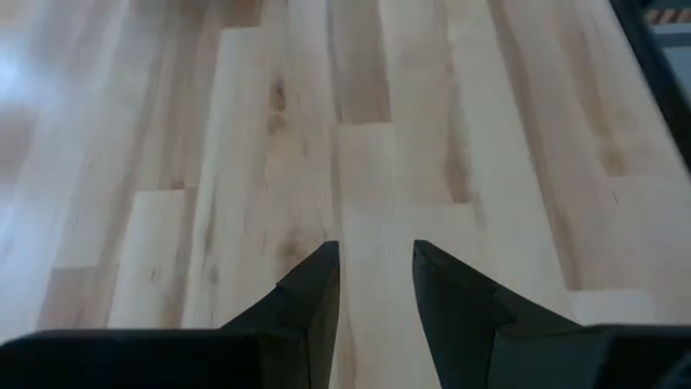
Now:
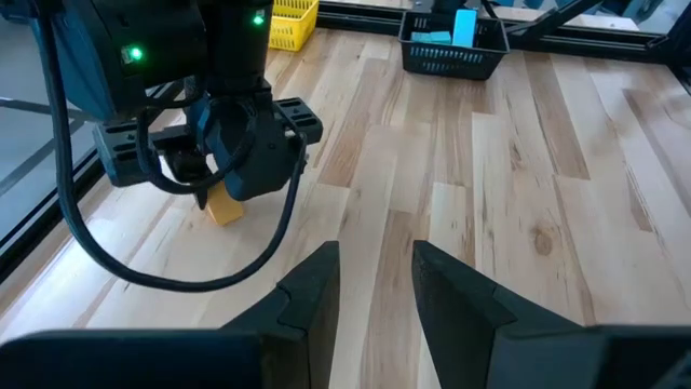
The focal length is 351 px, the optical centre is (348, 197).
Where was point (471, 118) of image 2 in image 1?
[218, 44]
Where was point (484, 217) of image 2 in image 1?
[207, 244]
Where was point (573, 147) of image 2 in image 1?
[375, 61]
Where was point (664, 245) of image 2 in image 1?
[484, 224]
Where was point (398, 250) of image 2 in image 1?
hidden
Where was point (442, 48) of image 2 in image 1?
out of view
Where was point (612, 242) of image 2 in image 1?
[406, 239]
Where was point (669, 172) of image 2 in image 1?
[515, 75]
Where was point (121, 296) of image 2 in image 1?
out of view
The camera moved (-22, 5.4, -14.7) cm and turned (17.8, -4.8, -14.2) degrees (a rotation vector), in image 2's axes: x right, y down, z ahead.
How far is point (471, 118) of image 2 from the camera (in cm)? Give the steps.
In image 1: (218, 44)
Lens distortion: small
Without the rotation = (218, 44) rotated by (-17.8, 4.8, 14.2) degrees = (284, 142)
Disparity in x = 284 - 471 = -187 px
Pixels from centre = 284 - 348 = -64 px
Depth = (focal length · move right - pixels from centre · move ahead) / disparity = (351 · (-22) - (-64) · (-14.7)) / (-187) = (-7722 - 940.8) / (-187) = -8662.8 / (-187) = 46.3 cm
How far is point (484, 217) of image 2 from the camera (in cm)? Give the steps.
In image 1: (207, 244)
Lens distortion: small
Without the rotation = (207, 244) rotated by (-17.8, 4.8, 14.2) degrees = (209, 323)
Disparity in x = 209 - 484 = -275 px
Pixels from centre = 209 - 348 = -139 px
Depth = (focal length · move right - pixels from centre · move ahead) / disparity = (351 · (-22) - (-139) · (-14.7)) / (-275) = (-7722 - 2043.3) / (-275) = -9765.3 / (-275) = 35.5 cm
